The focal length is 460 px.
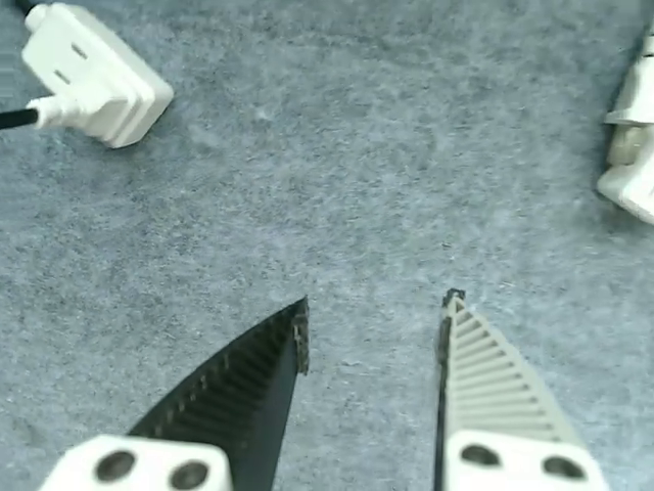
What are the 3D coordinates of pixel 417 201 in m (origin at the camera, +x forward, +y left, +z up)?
(0.199, -0.040, 0.019)

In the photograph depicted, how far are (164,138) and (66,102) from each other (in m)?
0.049

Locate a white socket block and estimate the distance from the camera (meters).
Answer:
(97,72), 0.167 meters

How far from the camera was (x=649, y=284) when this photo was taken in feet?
0.676

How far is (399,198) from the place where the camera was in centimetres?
20.0

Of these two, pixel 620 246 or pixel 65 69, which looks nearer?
pixel 65 69

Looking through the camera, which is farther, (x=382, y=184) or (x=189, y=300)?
(x=189, y=300)

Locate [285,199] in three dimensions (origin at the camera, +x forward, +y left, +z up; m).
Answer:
(0.204, 0.018, 0.020)

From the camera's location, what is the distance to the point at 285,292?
0.222 metres

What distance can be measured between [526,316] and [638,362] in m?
0.061

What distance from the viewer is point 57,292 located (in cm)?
23.1

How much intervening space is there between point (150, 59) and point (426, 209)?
0.129 meters

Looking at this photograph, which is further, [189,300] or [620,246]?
[189,300]

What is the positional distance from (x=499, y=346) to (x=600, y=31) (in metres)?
0.134

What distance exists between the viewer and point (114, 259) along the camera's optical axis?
0.222 m

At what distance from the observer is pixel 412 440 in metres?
0.250

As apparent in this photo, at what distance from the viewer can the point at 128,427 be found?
26.1 cm

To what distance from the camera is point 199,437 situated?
0.082 meters
